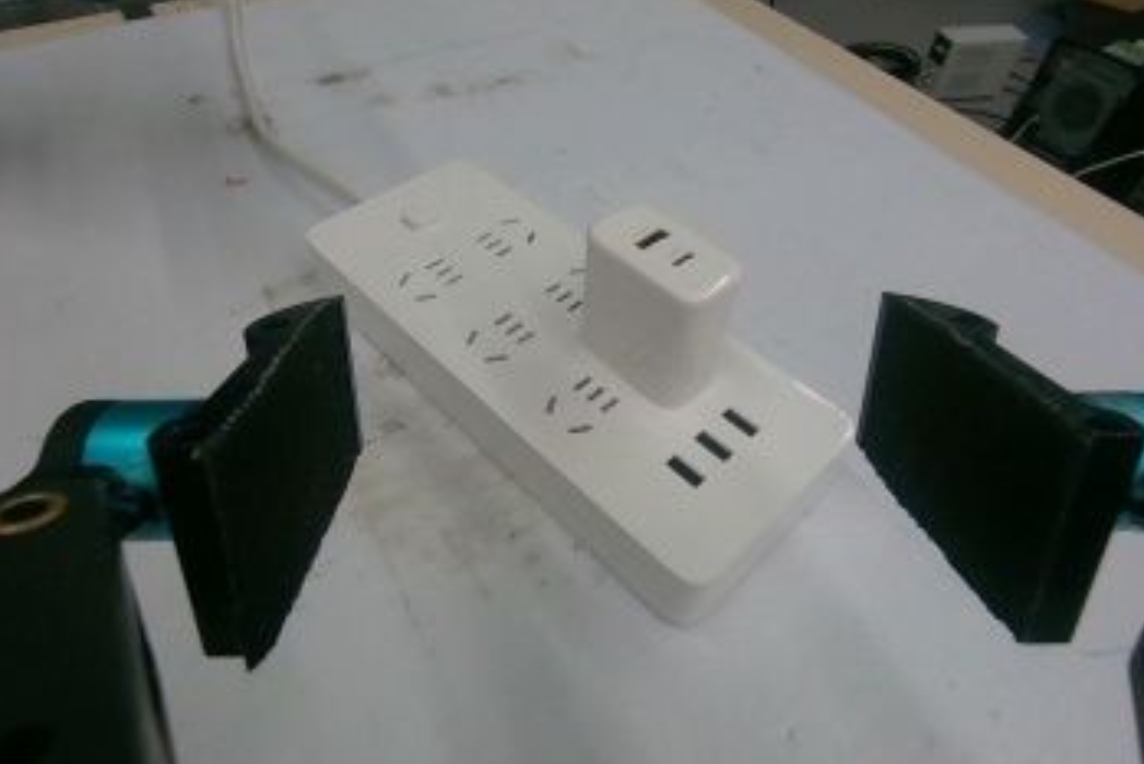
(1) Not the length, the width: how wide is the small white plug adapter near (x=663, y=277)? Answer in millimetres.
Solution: ~45 millimetres
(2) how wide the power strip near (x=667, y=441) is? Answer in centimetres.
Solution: ~9.9 centimetres
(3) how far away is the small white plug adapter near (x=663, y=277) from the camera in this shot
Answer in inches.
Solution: ~8.1 inches
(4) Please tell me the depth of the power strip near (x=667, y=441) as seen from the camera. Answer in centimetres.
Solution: ~22.9 centimetres
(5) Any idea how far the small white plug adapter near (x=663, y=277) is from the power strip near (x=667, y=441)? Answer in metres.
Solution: ~0.054 metres
